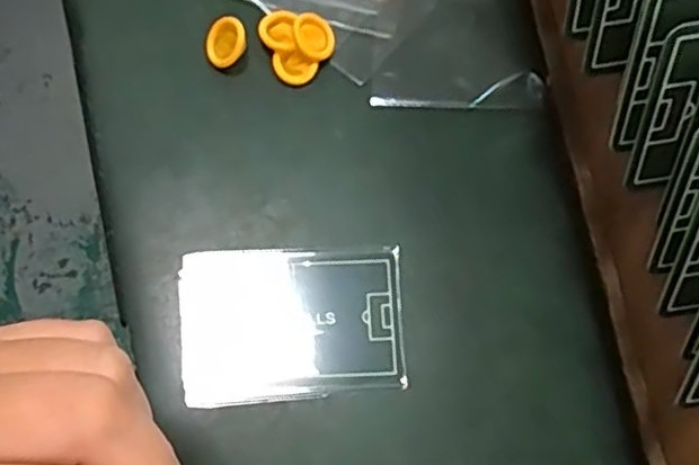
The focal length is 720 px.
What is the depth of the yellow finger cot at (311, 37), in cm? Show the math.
Endpoints: (314, 13), (314, 62)
Real span ~ 2.1 cm
Span in pixels = 62 - 13 = 49 px
Depth = focal length * real span / span in pixels = 720 * 2.1 / 49 = 30.9 cm
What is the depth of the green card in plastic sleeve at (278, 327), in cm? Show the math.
Endpoints: (179, 327), (402, 327)
Real span ~ 9.0 cm
Span in pixels = 402 - 179 = 223 px
Depth = focal length * real span / span in pixels = 720 * 9.0 / 223 = 29.1 cm
